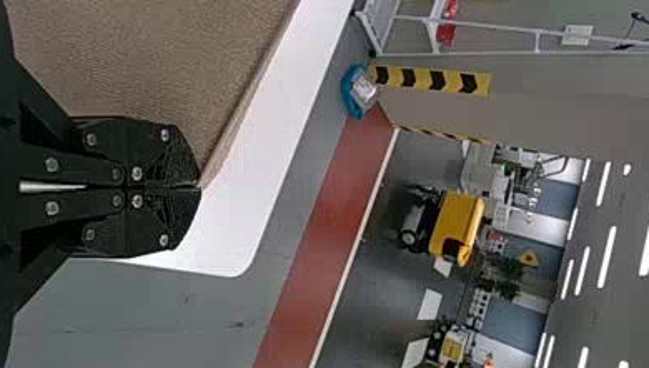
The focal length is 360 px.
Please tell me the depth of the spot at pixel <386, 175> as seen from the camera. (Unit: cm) ~335.5 cm
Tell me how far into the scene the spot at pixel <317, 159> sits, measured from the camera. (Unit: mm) ~2217 mm
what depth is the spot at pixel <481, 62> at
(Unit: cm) ~210.8 cm
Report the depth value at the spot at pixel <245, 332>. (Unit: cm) ~198.9 cm
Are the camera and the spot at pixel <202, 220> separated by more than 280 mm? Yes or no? yes
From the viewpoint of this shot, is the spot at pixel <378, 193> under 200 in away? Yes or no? yes
